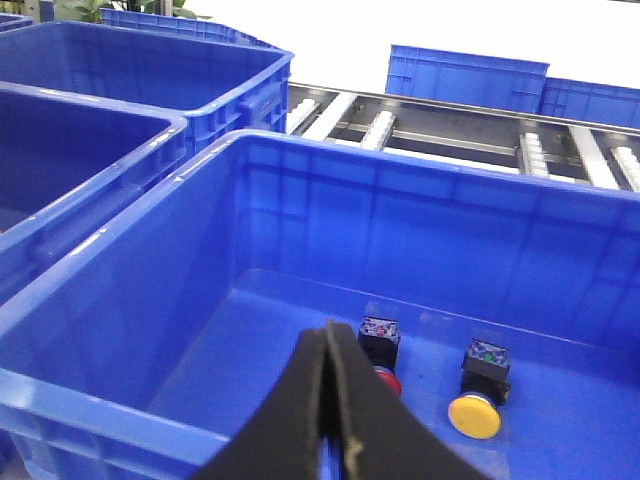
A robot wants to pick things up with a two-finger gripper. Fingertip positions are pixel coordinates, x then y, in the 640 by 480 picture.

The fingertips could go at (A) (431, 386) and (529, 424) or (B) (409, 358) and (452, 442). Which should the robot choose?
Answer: A

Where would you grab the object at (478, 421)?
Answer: [[445, 380], [519, 408]]

